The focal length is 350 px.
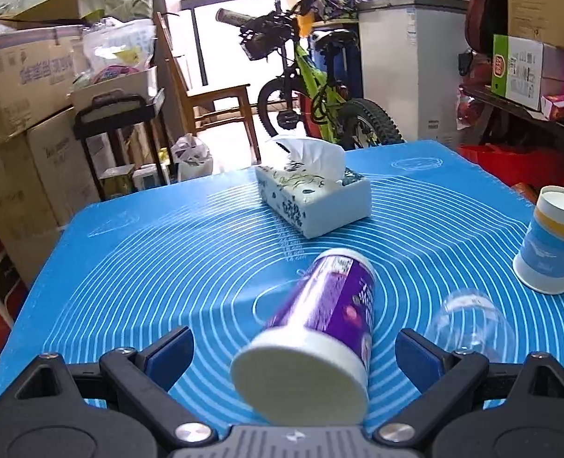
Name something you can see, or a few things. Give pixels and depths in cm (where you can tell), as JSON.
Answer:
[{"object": "bicycle", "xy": [319, 84]}, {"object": "blue mat", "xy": [157, 270], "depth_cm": 36.6}, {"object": "purple-and-white cup", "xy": [319, 331], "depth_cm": 17.4}, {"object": "tissue box", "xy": [315, 198], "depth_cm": 35.6}]

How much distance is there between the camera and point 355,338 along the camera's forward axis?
7.16 inches

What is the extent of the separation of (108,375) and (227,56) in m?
3.10

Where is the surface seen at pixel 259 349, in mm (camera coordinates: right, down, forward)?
(-12, 61, 169)

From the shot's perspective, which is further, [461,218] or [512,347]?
[461,218]

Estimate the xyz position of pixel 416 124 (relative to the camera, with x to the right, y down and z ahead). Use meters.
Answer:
(0.571, -0.456, 1.367)

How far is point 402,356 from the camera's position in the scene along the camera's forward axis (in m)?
0.13

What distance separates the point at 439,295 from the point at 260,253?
0.19 m

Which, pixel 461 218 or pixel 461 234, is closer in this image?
pixel 461 234

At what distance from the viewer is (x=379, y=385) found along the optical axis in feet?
0.70

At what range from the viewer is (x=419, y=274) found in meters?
0.30

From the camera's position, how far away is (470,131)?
115.5 centimetres

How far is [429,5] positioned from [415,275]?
1.28m

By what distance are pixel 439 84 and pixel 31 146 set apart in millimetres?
1416

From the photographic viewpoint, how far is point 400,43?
1.29 metres

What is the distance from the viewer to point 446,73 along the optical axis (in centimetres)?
121.6

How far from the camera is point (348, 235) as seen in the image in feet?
1.24

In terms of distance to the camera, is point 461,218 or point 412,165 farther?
point 412,165
